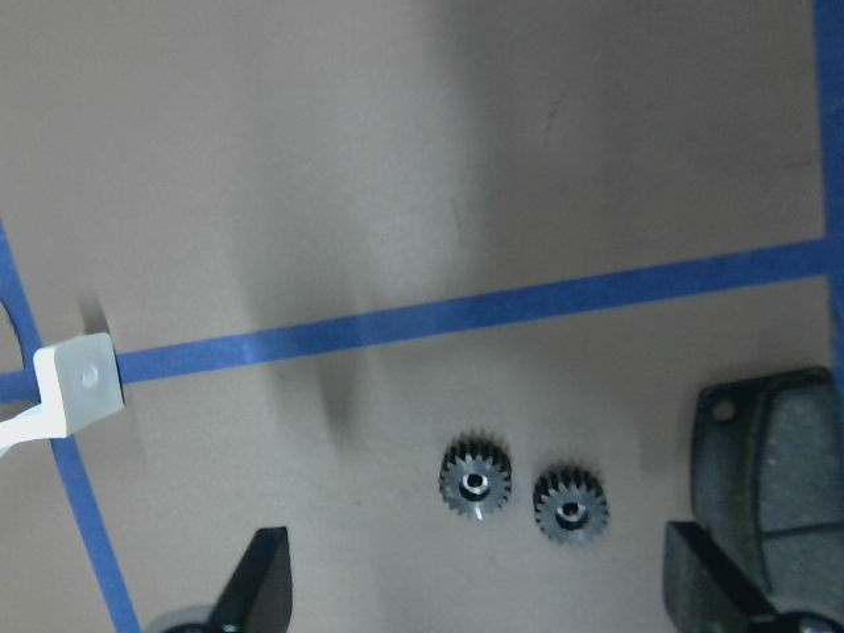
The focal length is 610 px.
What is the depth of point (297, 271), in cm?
19.6
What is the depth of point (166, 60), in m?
0.18
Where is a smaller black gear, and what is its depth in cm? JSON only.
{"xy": [570, 501], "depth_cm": 20.0}
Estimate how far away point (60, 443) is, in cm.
21.8
